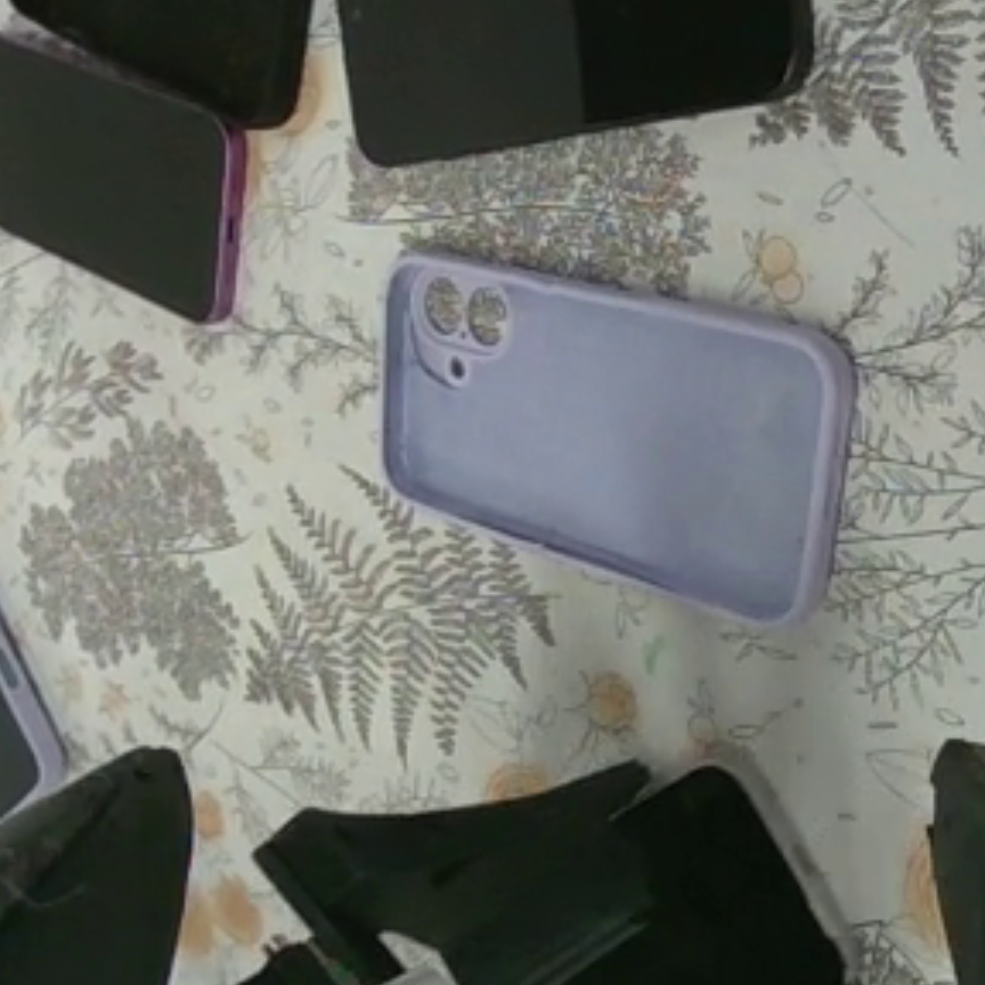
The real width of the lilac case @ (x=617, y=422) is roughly 7.6 cm.
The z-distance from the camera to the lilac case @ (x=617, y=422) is 39.9 cm.
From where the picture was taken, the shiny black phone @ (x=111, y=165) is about 50.7 cm away.
